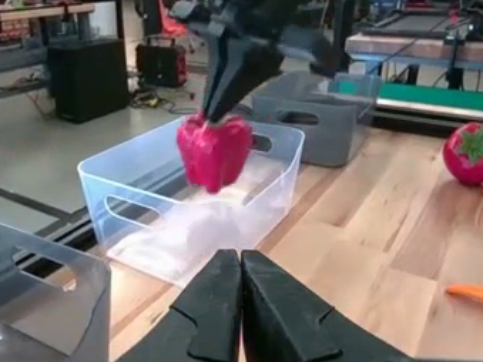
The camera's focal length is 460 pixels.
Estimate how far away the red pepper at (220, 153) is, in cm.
45.3
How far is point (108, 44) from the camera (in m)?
3.73
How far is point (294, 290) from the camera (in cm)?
8.1
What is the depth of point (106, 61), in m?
3.74
